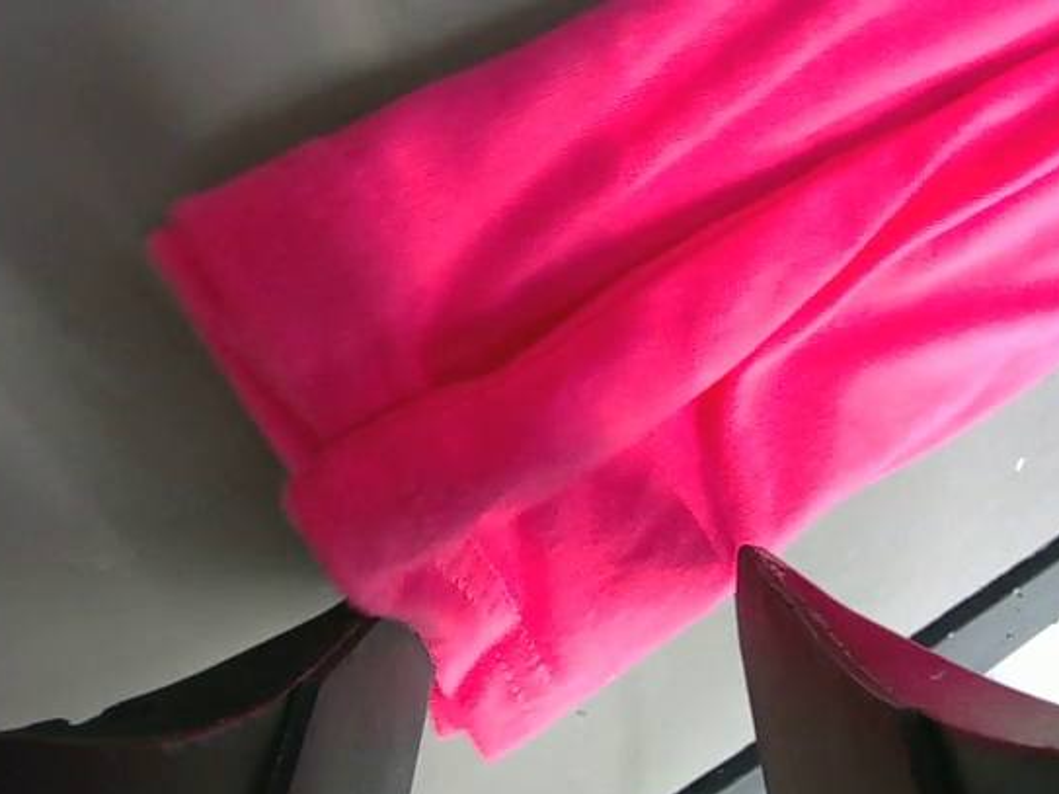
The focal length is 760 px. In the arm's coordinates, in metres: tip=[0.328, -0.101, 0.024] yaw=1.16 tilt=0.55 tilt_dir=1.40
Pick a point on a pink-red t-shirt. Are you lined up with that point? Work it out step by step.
Pink-red t-shirt: pixel (685, 332)
Spot straight below the gripper: (582, 567)
Offset right in the image ~ 0.018 m
Offset up in the image ~ 0.048 m
Image right, in the arm's axes = (cos(yaw), sin(yaw)) = (cos(1.16), sin(1.16)) = (0.399, 0.917)
Image up, in the arm's axes = (-sin(yaw), cos(yaw)) = (-0.917, 0.399)
Move = offset right * image right + offset up * image up = 0.018 * (0.399, 0.917) + 0.048 * (-0.917, 0.399) = (-0.037, 0.036) m
New position = tip + move = (0.328, -0.101) + (-0.037, 0.036) = (0.291, -0.065) m
Distance to move = sqrt((-0.037)**2 + 0.036**2) = 0.052 m
Lined up (within 0.02 m)? 0.052 >= 0.02, so no
